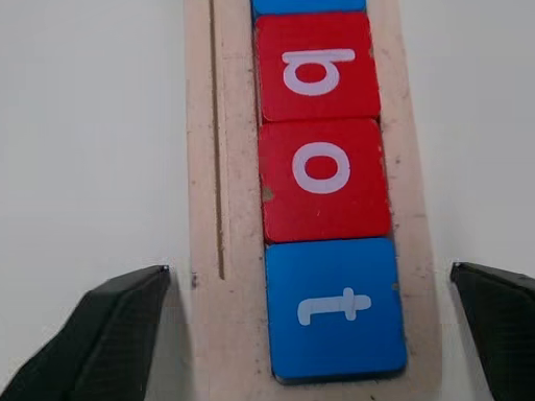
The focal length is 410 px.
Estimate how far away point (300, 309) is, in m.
0.092
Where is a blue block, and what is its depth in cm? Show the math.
Position in the image: (334, 302)
Edge pixels: (328, 241), (340, 378)
Size in the image = √((340 − 328)² + (378 − 241)²) = 138 px
True size ≈ 3.1 cm
Distance from the camera = focal length × true size ÷ size in the image = 410 × 3.1 ÷ 138 = 9.2 cm
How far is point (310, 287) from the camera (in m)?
0.093
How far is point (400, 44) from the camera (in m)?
0.113
